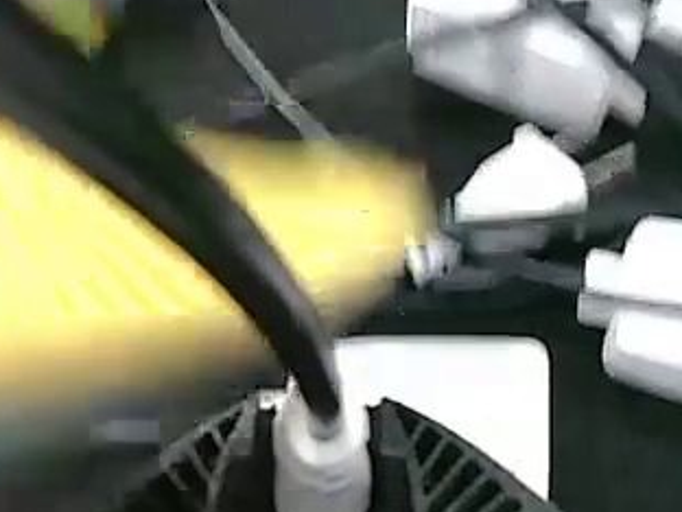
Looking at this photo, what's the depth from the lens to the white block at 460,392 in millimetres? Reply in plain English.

Roughly 191 mm.

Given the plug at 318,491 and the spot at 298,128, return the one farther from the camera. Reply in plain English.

Farther: the spot at 298,128

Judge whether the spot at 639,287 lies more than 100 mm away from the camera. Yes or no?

Yes.

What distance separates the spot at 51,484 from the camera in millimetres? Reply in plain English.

198 mm or so.

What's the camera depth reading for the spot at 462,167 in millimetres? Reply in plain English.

It's about 224 mm away.

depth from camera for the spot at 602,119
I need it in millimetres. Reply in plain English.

About 222 mm from the camera.

